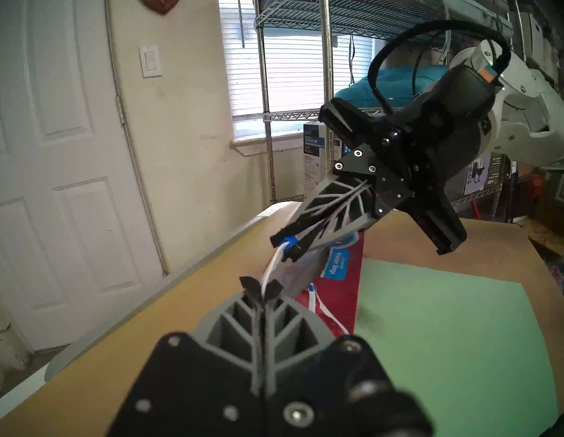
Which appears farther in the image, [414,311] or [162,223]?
[162,223]

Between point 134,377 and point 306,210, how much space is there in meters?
0.193

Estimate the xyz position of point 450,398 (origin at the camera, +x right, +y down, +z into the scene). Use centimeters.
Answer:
(12.3, 12.8, 15.2)

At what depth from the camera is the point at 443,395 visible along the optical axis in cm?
15.5

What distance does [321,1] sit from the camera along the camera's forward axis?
538mm

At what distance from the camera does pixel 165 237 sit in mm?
1052

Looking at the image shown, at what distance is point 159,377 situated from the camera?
0.059 m

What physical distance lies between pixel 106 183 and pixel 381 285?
1.046 meters

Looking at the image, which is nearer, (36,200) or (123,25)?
(123,25)

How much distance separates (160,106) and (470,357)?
3.531 ft

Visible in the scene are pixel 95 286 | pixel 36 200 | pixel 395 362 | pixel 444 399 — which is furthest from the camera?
pixel 95 286

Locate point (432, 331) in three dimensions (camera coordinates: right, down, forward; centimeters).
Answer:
(14.0, 10.2, 21.5)

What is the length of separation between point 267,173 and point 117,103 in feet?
2.227

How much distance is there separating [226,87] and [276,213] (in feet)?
2.333

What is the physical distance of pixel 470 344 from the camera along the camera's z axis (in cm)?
19.5

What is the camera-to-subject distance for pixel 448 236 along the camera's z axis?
17.3 centimetres

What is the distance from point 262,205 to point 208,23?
0.790 m

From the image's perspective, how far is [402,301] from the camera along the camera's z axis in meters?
0.258

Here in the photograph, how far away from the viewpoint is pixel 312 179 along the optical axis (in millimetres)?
926

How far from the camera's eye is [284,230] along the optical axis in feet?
0.571

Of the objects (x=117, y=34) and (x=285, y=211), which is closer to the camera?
(x=285, y=211)

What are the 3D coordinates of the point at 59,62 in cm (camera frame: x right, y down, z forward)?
(-79.8, -57.8, 68.7)

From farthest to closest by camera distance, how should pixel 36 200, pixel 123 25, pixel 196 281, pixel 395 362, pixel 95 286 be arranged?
pixel 95 286 → pixel 36 200 → pixel 123 25 → pixel 196 281 → pixel 395 362
